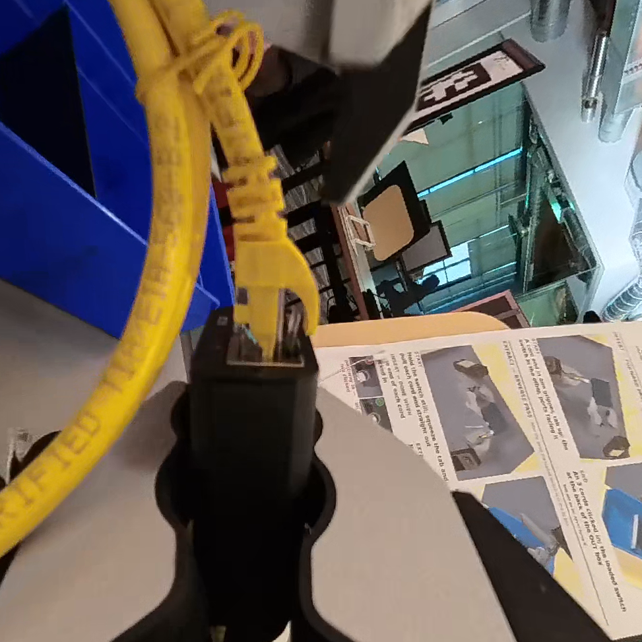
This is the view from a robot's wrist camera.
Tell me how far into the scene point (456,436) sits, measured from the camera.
About 47.8 centimeters.
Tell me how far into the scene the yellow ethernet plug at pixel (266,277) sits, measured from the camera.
About 8.5 centimeters.
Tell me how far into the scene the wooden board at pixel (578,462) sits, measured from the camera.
About 49.2 centimeters.
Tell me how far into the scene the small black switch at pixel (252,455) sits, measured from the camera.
About 8.5 centimeters.
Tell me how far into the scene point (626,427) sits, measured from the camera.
About 52.5 centimeters.
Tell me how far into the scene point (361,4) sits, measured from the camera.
About 6.7 centimeters.
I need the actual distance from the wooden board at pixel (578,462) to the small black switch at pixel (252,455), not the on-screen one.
About 48.4 centimeters.
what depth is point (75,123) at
About 36.6 centimeters.
